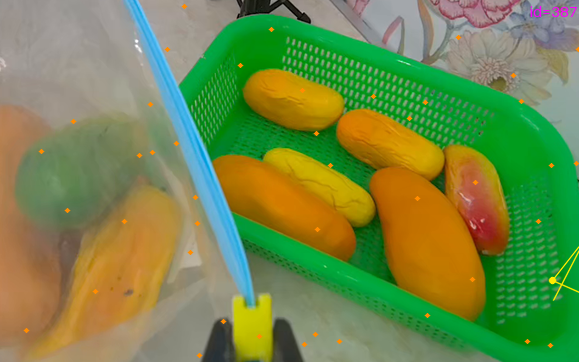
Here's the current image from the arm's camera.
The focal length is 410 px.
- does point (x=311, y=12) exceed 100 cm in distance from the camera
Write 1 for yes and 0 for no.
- 0
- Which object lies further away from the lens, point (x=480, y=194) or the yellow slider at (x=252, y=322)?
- Point (x=480, y=194)
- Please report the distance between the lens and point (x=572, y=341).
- ~31.6 cm
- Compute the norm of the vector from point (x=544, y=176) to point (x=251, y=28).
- ~33.1 cm
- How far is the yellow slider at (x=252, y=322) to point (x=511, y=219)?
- ~41.4 cm
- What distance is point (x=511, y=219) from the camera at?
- ~43.6 cm
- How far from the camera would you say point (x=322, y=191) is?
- ~40.8 cm
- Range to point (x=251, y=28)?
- ~44.9 cm
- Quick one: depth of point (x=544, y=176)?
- ~42.0 cm
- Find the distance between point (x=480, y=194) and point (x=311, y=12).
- ~37.7 cm
